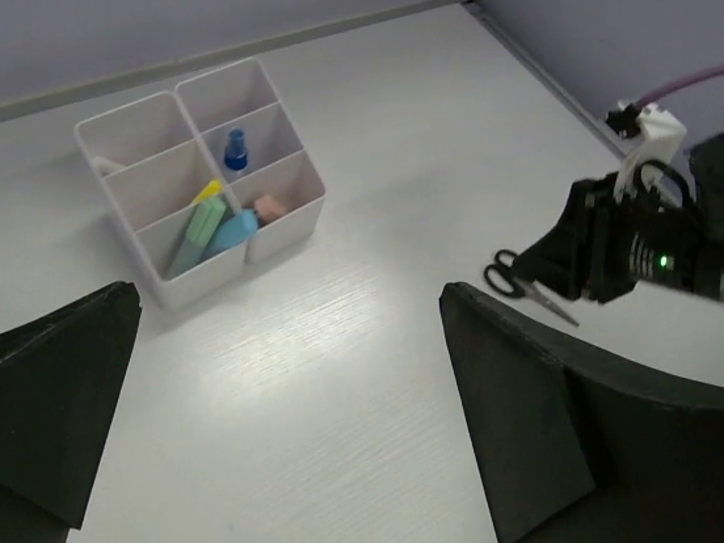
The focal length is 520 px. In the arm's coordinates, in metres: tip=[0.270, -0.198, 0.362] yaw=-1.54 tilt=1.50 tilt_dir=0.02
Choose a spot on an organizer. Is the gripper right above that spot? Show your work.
Organizer: pixel (163, 175)
Going straight down, the gripper lands at: (242, 486)
Offset right in the image ≈ -0.096 m
Offset up in the image ≈ 0.255 m
Image right, in the arm's axes = (cos(yaw), sin(yaw)) = (cos(-1.54), sin(-1.54)) = (0.031, -1.000)
Image up, in the arm's axes = (-sin(yaw), cos(yaw)) = (1.000, 0.031)
Move = offset right × image right + offset up × image up = -0.096 × (0.031, -1.000) + 0.255 × (1.000, 0.031) = (0.252, 0.104) m
New position = tip + move = (0.270, -0.198) + (0.252, 0.104) = (0.522, -0.094) m
Length of the move = √(0.252² + 0.104²) = 0.273 m
Lined up (within 0.02 m)? 0.273 ≥ 0.02, so no
